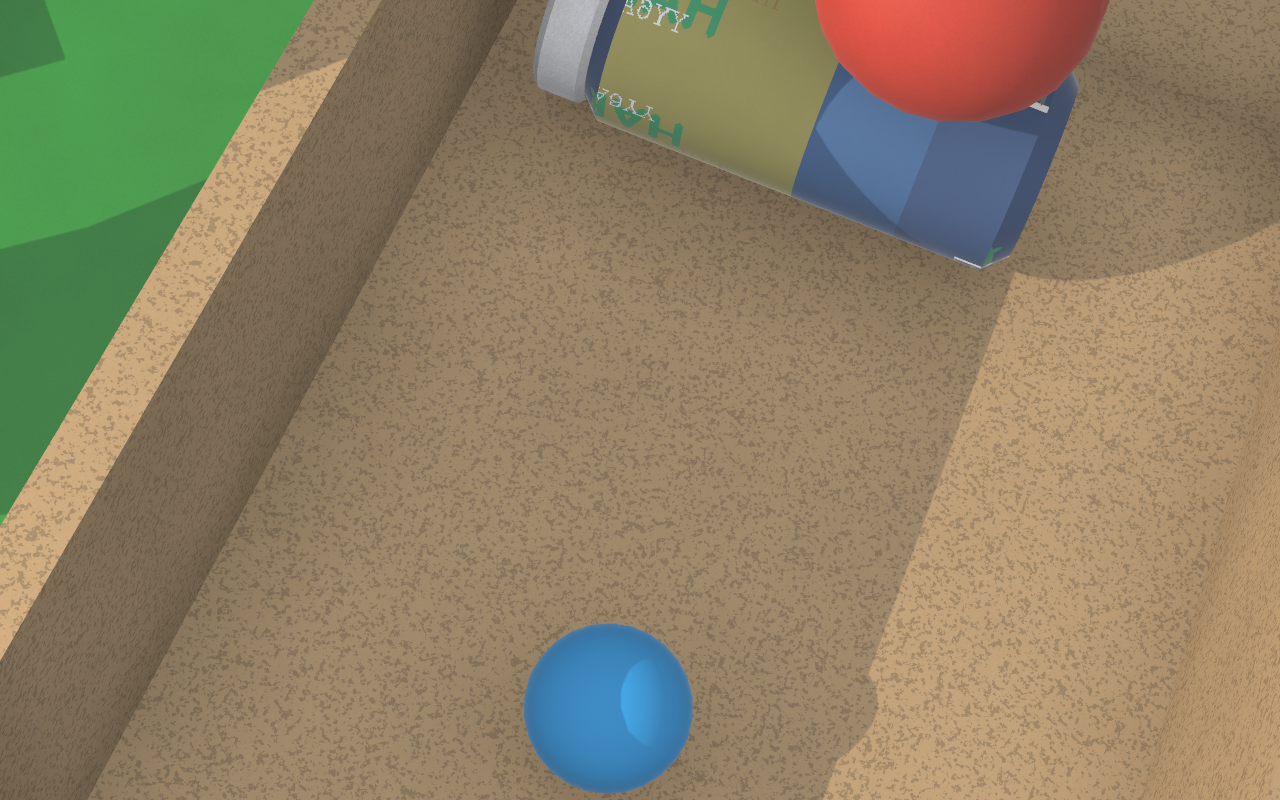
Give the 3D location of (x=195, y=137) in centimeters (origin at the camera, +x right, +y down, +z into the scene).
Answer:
(-12.2, -7.2, 64.5)

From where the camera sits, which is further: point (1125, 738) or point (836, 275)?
point (836, 275)

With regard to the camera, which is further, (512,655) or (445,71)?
(445,71)

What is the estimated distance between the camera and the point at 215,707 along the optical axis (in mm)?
564

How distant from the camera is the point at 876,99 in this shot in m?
0.606

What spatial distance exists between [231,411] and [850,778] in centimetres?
17.4

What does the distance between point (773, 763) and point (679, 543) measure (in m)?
0.062

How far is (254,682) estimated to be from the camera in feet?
1.865

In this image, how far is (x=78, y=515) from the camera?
1.498 feet

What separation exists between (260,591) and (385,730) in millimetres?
48

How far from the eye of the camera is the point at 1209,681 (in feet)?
1.825

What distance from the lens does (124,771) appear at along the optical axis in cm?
55.4

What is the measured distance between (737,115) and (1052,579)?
0.145 m

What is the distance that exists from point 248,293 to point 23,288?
128mm

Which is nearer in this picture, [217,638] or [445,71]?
[217,638]

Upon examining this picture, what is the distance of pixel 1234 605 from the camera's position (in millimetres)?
562

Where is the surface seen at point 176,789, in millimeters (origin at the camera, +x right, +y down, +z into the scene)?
(-109, 92, 553)

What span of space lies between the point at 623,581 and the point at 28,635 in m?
0.181

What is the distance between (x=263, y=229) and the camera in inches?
19.83

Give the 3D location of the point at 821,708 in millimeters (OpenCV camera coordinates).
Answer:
(45, 76, 583)

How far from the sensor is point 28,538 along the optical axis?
45.3 cm
